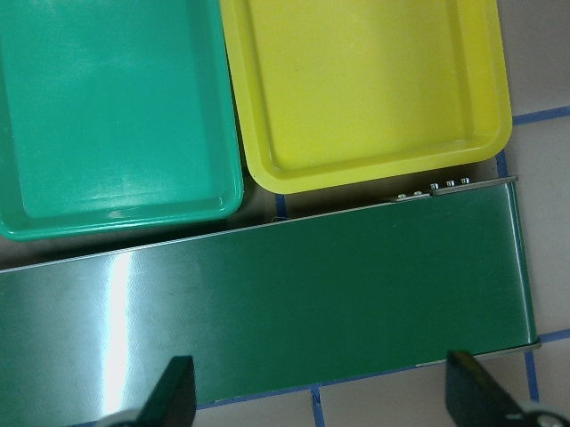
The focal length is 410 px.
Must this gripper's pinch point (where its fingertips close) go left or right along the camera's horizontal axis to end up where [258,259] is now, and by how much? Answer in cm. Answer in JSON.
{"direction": "left", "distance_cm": 3.9}

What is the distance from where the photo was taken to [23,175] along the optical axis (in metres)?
0.424

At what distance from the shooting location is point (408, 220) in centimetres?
37.0

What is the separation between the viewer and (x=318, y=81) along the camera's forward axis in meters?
0.423

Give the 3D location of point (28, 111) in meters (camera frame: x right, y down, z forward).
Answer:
(-0.269, -0.102, 0.420)

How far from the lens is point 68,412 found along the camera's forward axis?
37.4 centimetres

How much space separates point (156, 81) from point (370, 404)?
1.348 ft

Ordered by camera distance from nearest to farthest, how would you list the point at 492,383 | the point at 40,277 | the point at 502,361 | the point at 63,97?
the point at 492,383, the point at 40,277, the point at 63,97, the point at 502,361

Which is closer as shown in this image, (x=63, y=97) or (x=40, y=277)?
(x=40, y=277)

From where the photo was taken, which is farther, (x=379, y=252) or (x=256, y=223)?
(x=256, y=223)

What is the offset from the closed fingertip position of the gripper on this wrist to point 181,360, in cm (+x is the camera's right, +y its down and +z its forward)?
(-4.8, -0.9, -2.1)

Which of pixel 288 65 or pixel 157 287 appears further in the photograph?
pixel 288 65

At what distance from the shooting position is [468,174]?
43.4 cm

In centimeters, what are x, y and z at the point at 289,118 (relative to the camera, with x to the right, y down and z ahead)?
(-0.1, -9.5, 42.4)

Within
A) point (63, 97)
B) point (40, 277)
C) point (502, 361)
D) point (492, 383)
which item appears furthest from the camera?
point (502, 361)

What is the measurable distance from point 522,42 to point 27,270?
0.532 metres

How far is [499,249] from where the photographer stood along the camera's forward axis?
1.221ft

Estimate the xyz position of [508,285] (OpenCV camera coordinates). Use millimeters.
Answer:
(198, 68, 374)

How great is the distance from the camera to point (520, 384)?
0.450m

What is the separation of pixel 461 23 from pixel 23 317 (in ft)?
1.658

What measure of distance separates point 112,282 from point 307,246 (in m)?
0.178

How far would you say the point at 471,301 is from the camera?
1.227 ft

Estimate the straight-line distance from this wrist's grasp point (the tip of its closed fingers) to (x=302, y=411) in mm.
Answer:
328

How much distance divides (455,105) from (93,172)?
1.249 ft

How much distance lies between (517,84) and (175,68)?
35.5 centimetres

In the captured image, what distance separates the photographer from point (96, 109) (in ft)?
1.382

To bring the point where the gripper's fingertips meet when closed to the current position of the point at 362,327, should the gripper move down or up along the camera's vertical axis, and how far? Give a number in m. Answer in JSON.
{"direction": "down", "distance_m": 0.046}
